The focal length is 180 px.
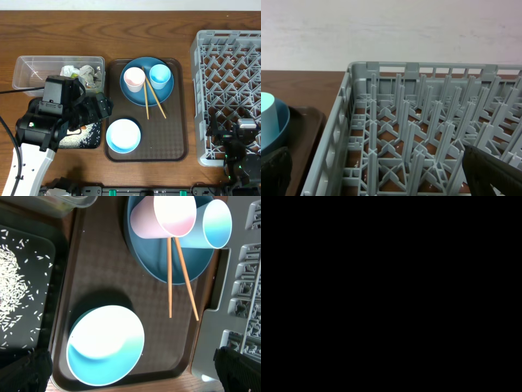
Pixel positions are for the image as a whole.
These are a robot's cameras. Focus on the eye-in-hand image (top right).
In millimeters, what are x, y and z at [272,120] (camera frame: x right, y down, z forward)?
(-193, 37, 265)

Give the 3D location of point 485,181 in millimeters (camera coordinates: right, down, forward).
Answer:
(41, 36, 81)

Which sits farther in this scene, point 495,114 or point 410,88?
point 410,88

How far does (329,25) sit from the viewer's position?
525mm

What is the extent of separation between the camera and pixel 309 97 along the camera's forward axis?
0.447 metres

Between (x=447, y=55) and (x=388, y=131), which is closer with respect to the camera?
(x=388, y=131)

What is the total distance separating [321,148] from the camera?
7.13 inches

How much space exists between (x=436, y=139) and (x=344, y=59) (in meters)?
0.403

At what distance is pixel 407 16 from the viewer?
21.07 inches

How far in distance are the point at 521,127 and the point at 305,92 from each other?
1.557 feet

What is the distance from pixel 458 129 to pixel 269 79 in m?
0.546

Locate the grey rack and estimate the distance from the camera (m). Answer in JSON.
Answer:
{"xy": [418, 119], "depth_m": 0.392}

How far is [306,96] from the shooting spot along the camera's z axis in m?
0.451

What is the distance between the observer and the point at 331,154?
203 millimetres

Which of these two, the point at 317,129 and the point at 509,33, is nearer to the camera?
the point at 317,129

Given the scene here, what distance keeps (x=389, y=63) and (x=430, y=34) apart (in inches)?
8.97

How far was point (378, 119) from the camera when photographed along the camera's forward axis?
37.6 centimetres

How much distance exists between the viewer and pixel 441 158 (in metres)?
0.280
